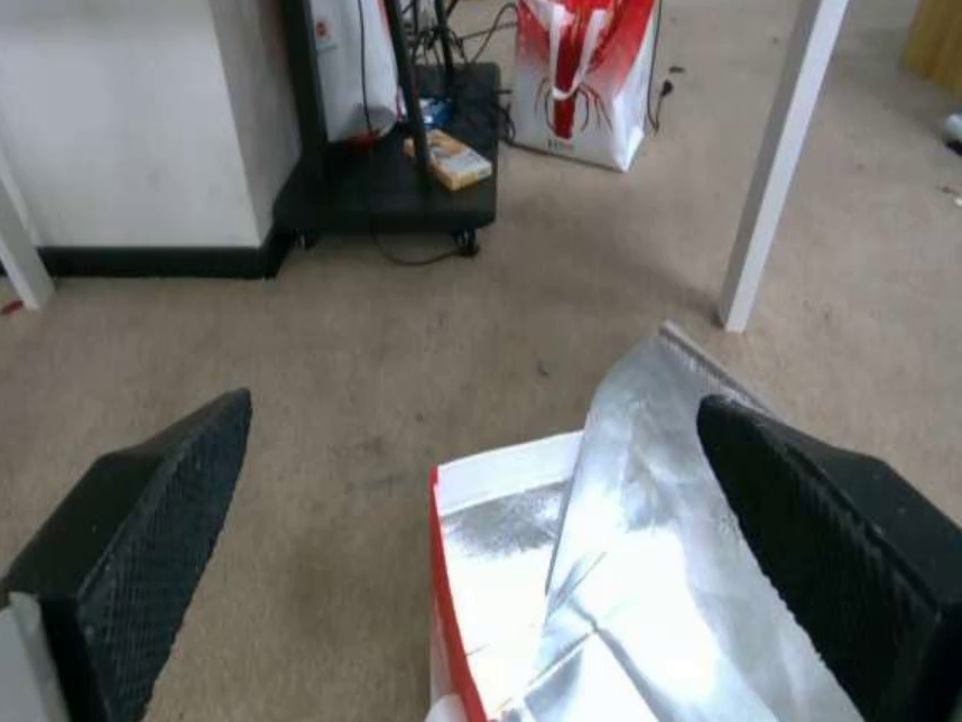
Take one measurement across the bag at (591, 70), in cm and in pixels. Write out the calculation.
Actual span: about 28.5 cm
Endpoints: (516, 65), (650, 75)
Span in pixels = sqrt((650 - 516)^2 + (75 - 65)^2) = 134 px
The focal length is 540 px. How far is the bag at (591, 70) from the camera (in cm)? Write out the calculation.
Distance from the camera = focal length * actual span / span in pixels = 540 * 28.5 / 134 = 114.9 cm
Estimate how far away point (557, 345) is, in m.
0.83
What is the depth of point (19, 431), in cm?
78.2
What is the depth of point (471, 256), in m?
1.00
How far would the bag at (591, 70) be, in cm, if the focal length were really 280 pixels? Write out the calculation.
Distance from the camera = focal length * actual span / span in pixels = 280 * 28.5 / 134 = 59.6 cm
